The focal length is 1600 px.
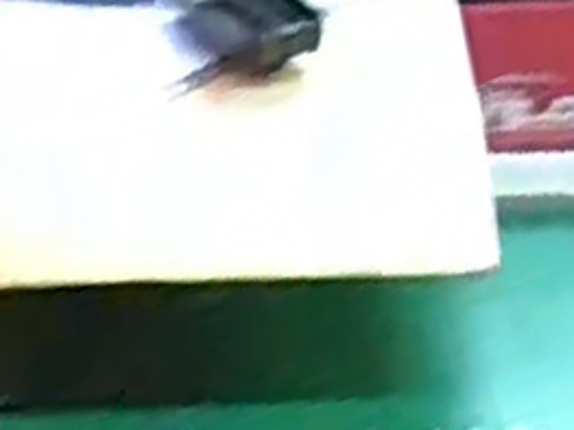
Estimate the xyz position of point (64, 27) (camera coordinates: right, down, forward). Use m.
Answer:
(-0.116, -0.098, 0.831)

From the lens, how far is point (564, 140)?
898 millimetres

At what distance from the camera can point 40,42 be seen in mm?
818

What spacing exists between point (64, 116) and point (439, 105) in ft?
0.60

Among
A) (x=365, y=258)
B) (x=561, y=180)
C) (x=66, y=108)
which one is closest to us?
(x=365, y=258)

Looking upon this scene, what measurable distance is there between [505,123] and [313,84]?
0.17m

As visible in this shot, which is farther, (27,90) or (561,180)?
(561,180)

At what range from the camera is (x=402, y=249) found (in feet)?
2.28

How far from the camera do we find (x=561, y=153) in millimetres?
898

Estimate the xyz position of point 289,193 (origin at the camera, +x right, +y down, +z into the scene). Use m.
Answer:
(0.001, -0.010, 0.731)

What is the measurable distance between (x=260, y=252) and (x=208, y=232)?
1.05 inches

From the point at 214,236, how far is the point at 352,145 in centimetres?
8.0

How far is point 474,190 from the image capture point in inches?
27.74

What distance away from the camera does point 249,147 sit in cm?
75.4

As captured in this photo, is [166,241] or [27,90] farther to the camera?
[27,90]

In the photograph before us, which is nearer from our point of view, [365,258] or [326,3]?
[365,258]

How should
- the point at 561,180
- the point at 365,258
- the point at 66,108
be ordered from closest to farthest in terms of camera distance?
the point at 365,258
the point at 66,108
the point at 561,180

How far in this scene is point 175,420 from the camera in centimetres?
71.8

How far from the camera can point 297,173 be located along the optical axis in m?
0.74

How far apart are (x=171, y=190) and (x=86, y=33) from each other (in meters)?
0.13

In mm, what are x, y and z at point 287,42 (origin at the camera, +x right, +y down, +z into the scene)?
(0, -85, 784)

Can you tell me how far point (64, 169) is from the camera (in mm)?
748

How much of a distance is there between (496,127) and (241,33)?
0.560 feet
